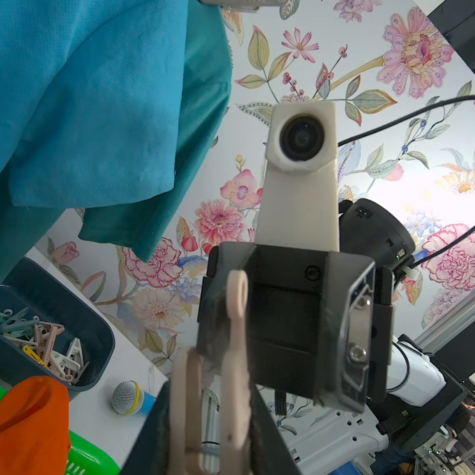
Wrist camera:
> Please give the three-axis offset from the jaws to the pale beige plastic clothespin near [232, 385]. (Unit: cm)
0.5 right; 2.6 up; 1.5 back
